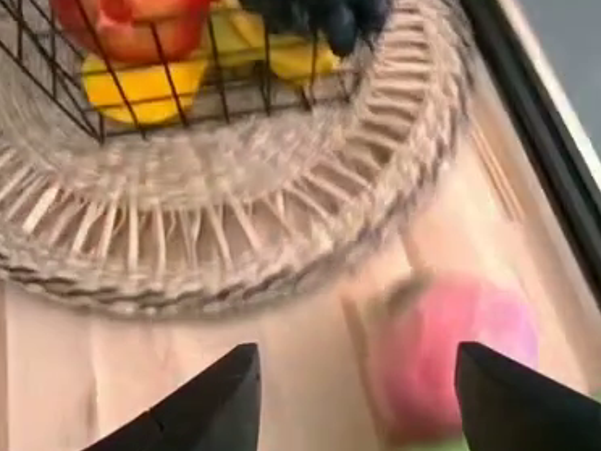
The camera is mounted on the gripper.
What is the remaining forward travel for the fingers to reach the red apple at (130,7)?

About 6.1 inches.

To get the tool pointing straight at the red apple at (130,7), which way do I go and by how much?

Correction is 3.6 inches to the left and 3.3 inches up.

